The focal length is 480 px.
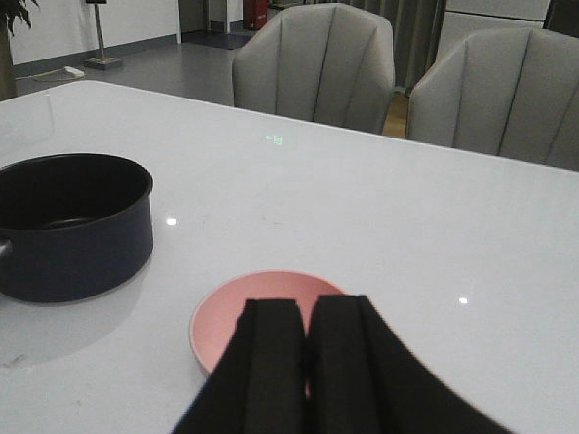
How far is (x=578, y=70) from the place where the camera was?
3.687 feet

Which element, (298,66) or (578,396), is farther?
(298,66)

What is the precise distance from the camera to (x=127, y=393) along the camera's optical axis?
0.380 meters

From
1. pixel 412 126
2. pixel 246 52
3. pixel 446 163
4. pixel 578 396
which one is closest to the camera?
pixel 578 396

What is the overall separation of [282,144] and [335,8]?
74.7cm

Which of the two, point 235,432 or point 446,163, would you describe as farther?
point 446,163

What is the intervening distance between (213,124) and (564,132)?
833 millimetres

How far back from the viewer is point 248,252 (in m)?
0.554

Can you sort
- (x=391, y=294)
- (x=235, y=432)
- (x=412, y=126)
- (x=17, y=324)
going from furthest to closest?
(x=412, y=126) → (x=391, y=294) → (x=17, y=324) → (x=235, y=432)

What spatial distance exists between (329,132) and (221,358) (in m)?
0.851

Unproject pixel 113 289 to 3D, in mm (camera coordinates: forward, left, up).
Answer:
(484, 175, -71)

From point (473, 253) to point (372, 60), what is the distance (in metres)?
0.851

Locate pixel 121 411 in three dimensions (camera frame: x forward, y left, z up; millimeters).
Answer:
(367, 125, -144)

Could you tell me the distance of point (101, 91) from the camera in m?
1.058

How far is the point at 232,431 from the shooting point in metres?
0.072

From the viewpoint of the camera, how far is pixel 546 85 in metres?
1.165

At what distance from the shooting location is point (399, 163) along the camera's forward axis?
0.801 meters

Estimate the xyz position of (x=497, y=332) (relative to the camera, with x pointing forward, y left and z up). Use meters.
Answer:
(0.461, -0.198, -0.109)

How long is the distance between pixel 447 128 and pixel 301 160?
24.42 inches

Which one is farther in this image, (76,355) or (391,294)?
(391,294)

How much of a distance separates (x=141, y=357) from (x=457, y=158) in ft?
2.068

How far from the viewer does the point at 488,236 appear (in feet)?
2.006

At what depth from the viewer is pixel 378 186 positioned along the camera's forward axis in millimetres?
721
